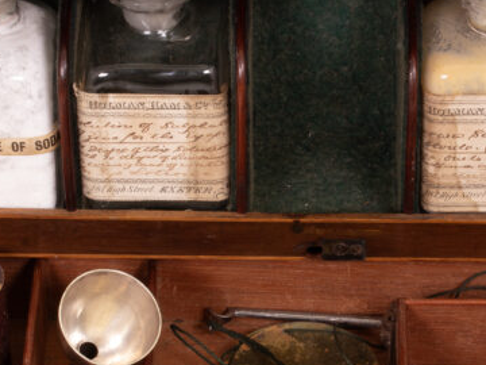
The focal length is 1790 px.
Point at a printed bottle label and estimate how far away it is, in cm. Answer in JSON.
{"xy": [154, 146], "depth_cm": 61.4}
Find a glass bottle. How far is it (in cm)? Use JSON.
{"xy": [154, 98], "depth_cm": 60.3}
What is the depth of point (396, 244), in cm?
62.8
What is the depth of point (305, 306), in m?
0.668
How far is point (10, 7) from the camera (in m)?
0.600
